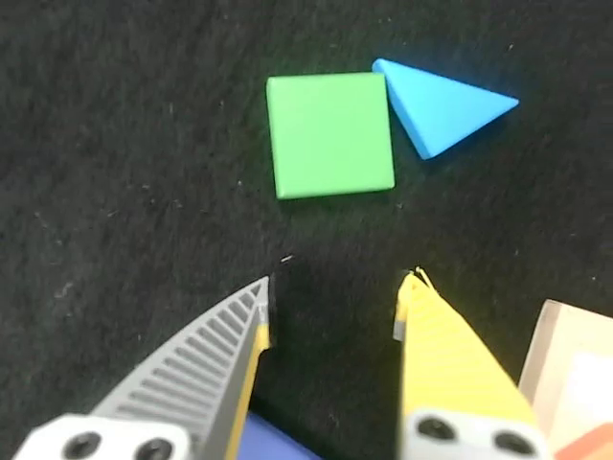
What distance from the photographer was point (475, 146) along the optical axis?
0.149 m

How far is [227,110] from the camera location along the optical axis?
138mm

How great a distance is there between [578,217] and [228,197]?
0.122m

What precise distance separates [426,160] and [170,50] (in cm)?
9.0

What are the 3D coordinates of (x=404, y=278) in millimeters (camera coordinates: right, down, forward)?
(36, 18, 146)

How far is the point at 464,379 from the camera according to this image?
93 mm

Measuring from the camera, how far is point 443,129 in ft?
0.457

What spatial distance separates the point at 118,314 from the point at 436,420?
0.317 feet

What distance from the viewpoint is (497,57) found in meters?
0.150

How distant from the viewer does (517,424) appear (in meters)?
0.079

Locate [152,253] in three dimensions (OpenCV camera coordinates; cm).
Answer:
(-4.4, 0.9, 13.5)

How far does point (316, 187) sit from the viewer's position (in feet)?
0.435

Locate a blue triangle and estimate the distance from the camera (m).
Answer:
(445, 104), 0.140 m

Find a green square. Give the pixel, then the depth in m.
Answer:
[330, 134], 0.133 m

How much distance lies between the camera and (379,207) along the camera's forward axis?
0.475ft

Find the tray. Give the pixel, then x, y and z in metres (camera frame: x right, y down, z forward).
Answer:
(565, 364), at (0.089, 0.046, 0.145)

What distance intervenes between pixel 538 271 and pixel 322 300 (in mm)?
77
